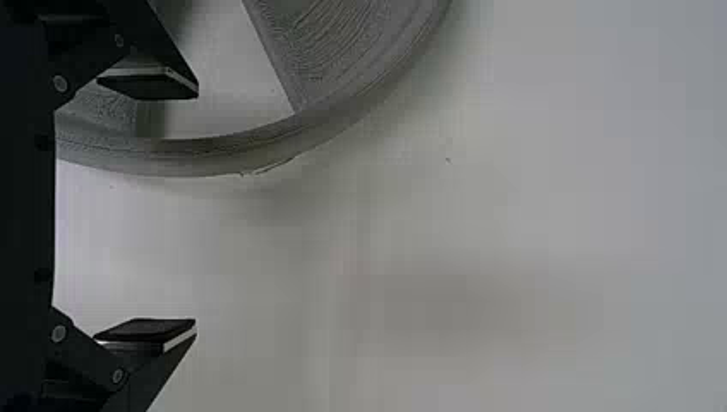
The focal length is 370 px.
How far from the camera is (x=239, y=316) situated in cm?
20.6

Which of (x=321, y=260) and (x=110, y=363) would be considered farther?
(x=321, y=260)

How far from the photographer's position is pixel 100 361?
0.306 ft

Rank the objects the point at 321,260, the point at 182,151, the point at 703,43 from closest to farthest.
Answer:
the point at 182,151
the point at 321,260
the point at 703,43

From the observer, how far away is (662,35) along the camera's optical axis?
0.807ft

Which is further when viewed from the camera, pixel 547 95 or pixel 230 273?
pixel 547 95

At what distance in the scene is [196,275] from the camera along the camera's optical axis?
0.203 m

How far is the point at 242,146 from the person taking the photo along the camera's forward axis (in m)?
0.162

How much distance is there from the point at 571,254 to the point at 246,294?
0.665 feet

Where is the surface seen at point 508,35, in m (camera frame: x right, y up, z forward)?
(0.089, 0.109, 0.229)

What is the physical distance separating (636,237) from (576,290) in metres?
0.056

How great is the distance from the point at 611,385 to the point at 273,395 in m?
0.219

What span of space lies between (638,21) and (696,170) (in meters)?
0.109

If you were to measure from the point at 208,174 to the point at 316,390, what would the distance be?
136 millimetres

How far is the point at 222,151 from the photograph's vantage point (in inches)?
6.30

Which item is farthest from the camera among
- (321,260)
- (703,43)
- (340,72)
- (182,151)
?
(703,43)

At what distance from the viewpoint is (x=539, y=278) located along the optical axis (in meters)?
0.234

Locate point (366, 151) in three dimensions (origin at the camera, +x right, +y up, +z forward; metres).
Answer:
(0.000, 0.034, 0.217)

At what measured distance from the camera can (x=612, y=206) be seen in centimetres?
24.1

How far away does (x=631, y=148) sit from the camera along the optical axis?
243 mm

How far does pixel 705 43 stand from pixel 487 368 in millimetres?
265

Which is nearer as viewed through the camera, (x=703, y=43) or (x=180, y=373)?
(x=180, y=373)

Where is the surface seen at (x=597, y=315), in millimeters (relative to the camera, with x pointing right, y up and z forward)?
(153, -69, 241)
